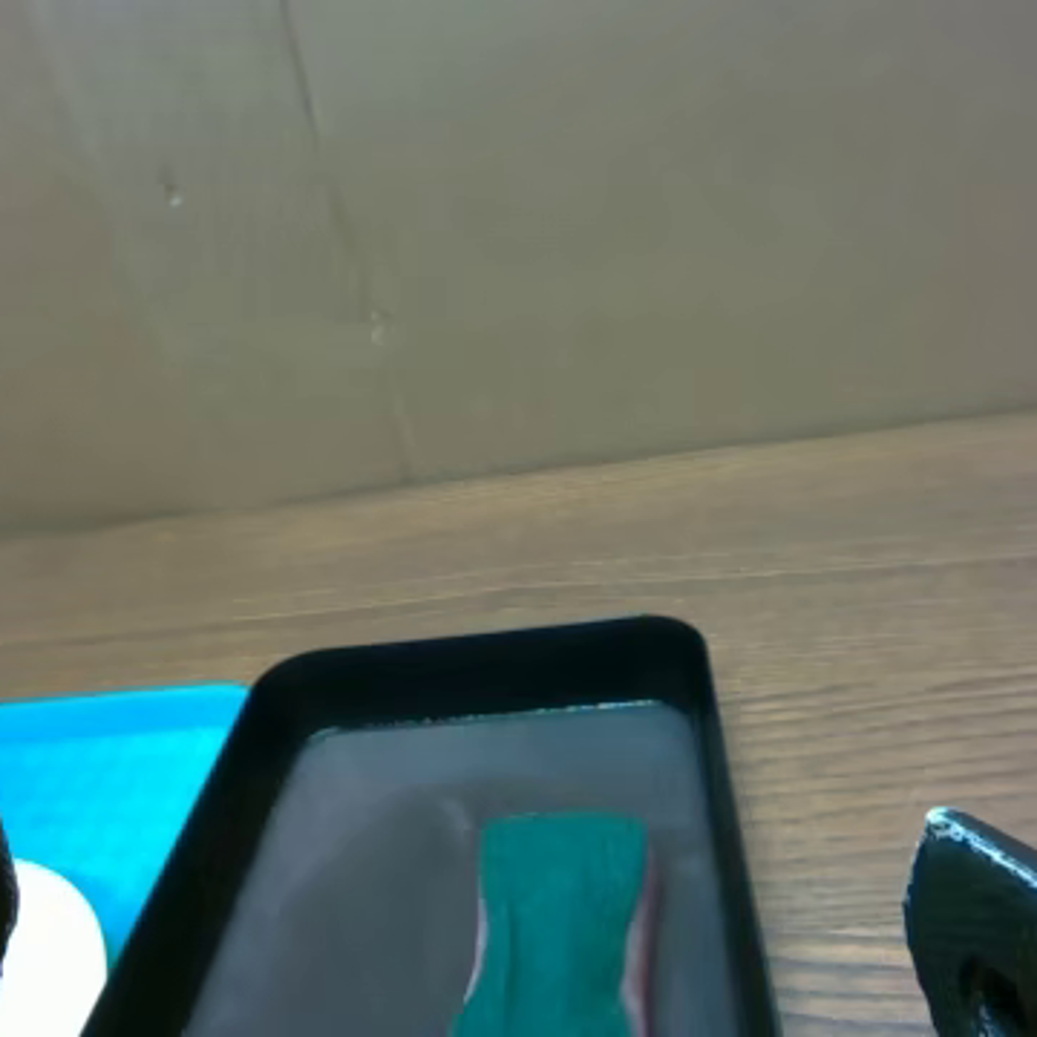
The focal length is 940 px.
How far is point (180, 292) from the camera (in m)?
0.613
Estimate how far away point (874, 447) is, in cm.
56.5
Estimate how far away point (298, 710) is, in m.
0.405
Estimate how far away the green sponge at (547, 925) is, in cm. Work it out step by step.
Actual size ~ 4.9 cm
Edges: (481, 921), (650, 933)
Size in pixels = sqrt((650 - 481)**2 + (933 - 921)**2) = 169 px
Distance from the camera = focal length * actual size / size in pixels = 940 * 4.9 / 169 = 27.3 cm
